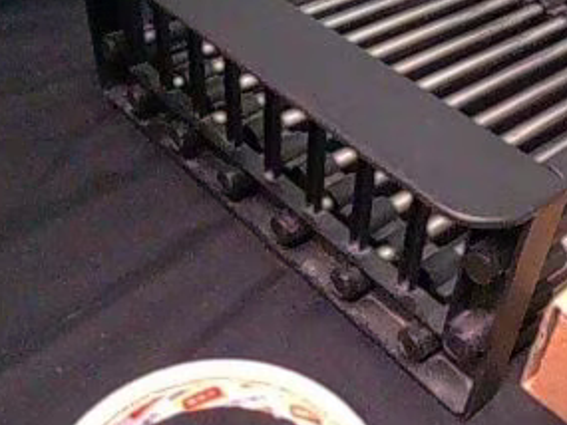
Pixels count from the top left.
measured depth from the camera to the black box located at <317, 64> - 210 mm
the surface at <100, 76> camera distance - 348 mm
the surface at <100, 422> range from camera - 219 mm
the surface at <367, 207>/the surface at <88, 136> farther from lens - The surface at <88, 136>
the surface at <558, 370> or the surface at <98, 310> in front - The surface at <558, 370>
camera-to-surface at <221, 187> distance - 299 mm
